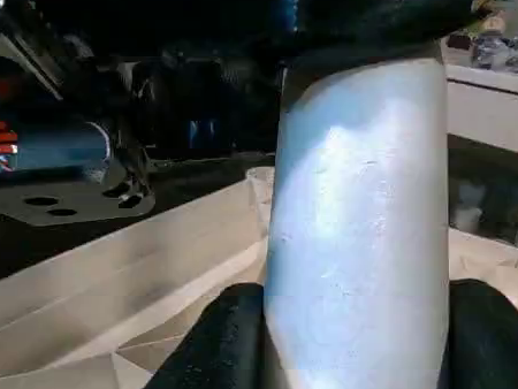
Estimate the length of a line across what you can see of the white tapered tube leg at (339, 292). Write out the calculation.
True span ≈ 3.6 cm
Edges: (266, 292), (447, 292)
Span in the image = 447 - 266 = 181 px
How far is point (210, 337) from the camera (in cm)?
8.1
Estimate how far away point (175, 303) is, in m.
0.39
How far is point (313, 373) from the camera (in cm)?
8.2
